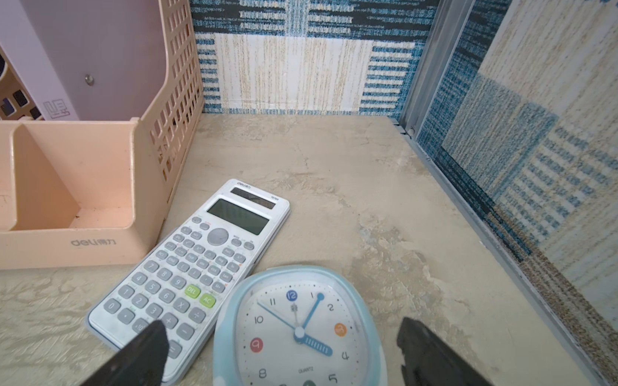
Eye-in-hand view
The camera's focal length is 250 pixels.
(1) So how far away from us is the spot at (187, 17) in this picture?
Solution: Roughly 13.3 inches.
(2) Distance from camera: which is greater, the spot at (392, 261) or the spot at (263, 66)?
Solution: That would be the spot at (263, 66).
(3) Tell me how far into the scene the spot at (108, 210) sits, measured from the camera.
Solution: Maybe 9.2 inches.
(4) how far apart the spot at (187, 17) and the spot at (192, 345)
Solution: Estimated: 15.0 inches.
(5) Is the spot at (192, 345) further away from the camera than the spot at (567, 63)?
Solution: no
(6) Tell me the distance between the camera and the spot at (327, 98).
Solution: It's roughly 18.3 inches from the lens.
